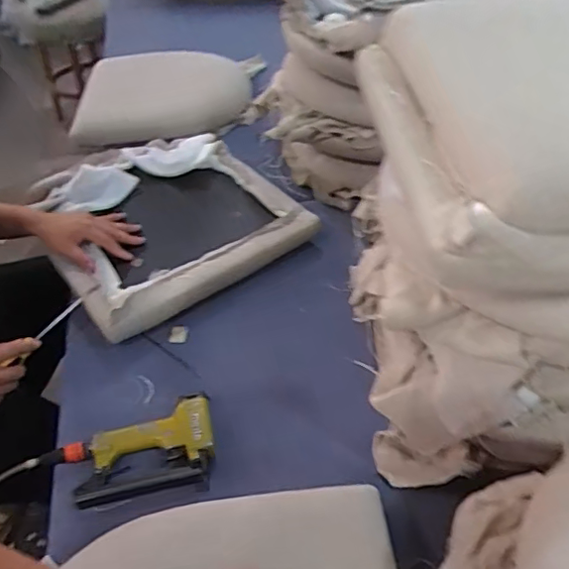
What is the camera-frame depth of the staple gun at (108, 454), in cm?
81.9
